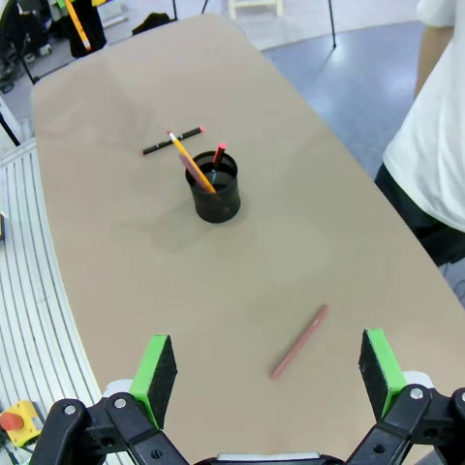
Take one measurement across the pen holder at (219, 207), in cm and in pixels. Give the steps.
Actual size ~ 12.0 cm
Edges: (209, 151), (215, 221)
Apparent size = sqrt((215 - 209)**2 + (221 - 151)**2) = 70 px
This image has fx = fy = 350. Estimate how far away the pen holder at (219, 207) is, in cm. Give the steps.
Depth = focal length * actual size / apparent size = 350 * 12.0 / 70 = 60.0 cm
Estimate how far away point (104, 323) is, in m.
0.53
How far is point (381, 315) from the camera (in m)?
0.54
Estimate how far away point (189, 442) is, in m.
0.46
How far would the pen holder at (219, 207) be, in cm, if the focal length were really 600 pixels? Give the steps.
Depth = focal length * actual size / apparent size = 600 * 12.0 / 70 = 102.9 cm
